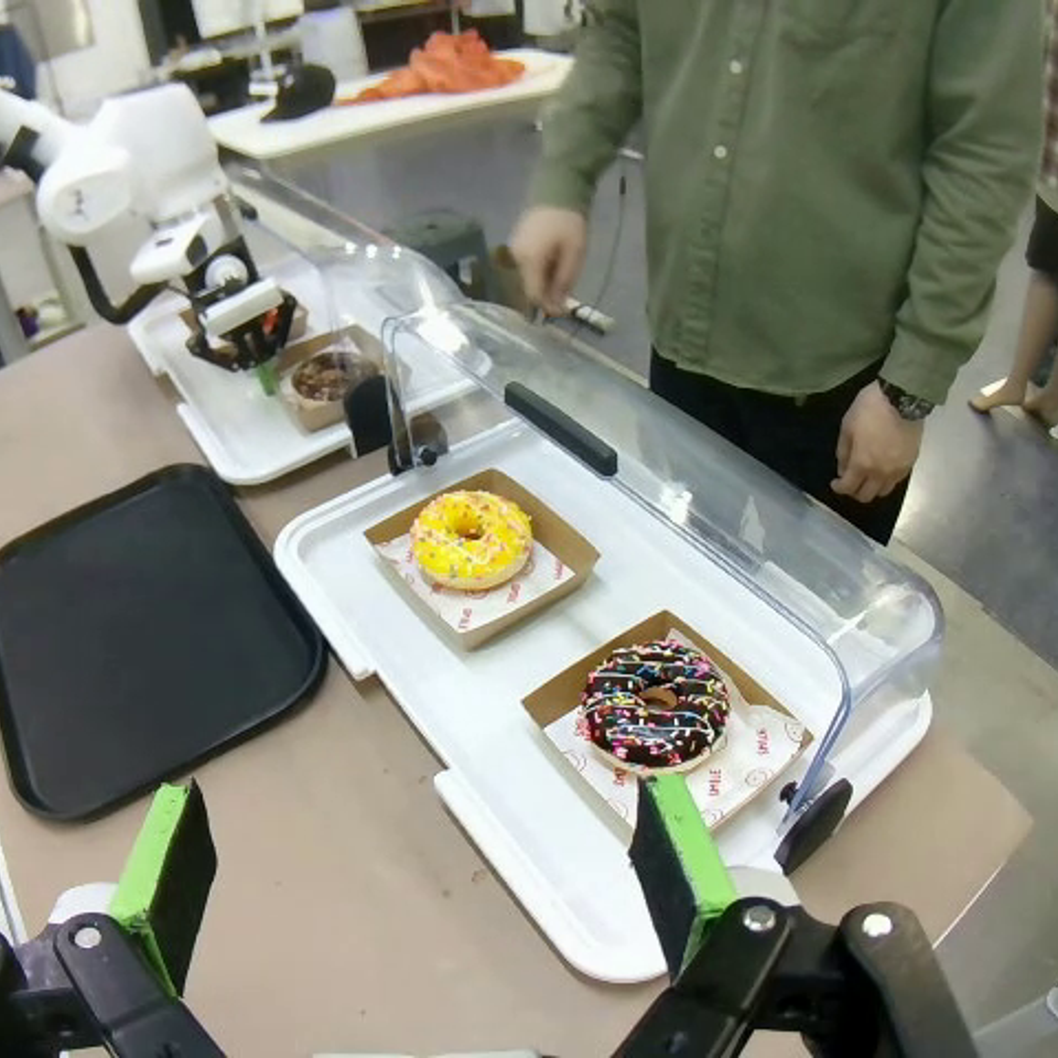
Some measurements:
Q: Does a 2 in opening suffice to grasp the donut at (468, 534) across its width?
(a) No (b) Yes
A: (a) No
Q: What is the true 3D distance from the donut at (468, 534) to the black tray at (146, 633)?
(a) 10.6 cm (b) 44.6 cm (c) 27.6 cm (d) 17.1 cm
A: (c) 27.6 cm
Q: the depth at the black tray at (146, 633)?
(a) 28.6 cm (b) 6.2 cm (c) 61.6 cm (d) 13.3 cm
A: (c) 61.6 cm
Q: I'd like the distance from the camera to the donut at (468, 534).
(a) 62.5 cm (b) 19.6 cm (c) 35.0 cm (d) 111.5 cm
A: (a) 62.5 cm
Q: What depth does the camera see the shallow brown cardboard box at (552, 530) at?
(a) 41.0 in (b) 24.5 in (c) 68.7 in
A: (b) 24.5 in
